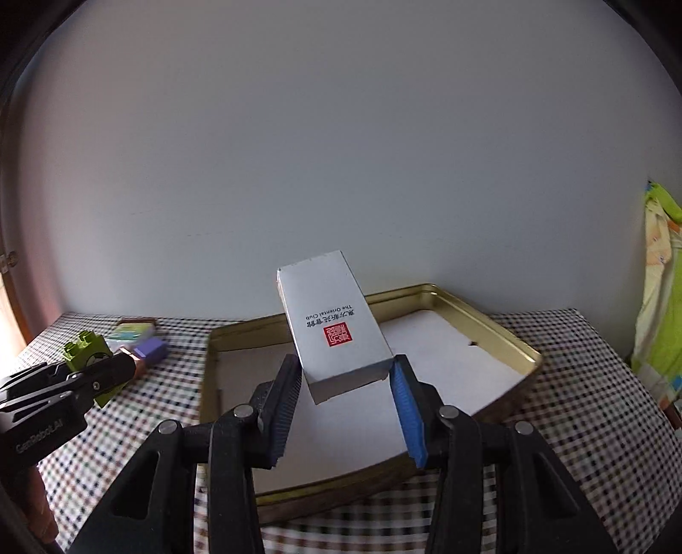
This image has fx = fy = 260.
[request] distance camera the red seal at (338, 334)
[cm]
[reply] 11.6 cm
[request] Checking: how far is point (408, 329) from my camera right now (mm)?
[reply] 355 mm
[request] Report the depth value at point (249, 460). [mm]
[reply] 65 mm
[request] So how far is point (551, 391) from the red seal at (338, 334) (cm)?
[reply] 33.0 cm
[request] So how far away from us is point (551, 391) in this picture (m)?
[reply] 0.252 m
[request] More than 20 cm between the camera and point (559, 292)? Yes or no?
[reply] yes
